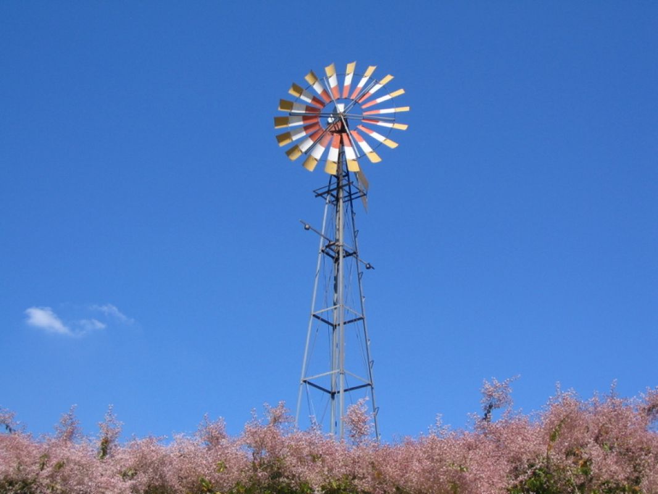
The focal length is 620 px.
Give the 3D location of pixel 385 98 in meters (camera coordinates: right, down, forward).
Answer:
(2.11, -5.56, 23.39)

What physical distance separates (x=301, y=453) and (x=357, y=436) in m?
1.69

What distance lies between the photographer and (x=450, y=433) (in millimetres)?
11625

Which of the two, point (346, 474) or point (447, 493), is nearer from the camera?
point (447, 493)

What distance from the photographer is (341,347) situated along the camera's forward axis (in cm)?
1820

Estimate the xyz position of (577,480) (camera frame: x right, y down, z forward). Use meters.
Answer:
(4.11, 3.86, 10.34)

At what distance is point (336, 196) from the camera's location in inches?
861

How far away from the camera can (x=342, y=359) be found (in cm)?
1795

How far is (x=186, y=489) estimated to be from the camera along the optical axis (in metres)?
11.3

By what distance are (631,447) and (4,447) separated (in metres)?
11.4

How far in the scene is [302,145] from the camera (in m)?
22.5

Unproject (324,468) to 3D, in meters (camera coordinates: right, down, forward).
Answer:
(-0.07, 4.04, 11.37)

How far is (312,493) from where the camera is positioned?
11062 mm

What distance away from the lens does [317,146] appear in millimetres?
22672

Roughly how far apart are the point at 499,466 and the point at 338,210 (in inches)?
475

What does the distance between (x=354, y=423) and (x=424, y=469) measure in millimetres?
3172

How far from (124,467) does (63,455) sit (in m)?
1.20

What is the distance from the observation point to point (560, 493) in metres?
10.5

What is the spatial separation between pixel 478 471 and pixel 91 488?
254 inches
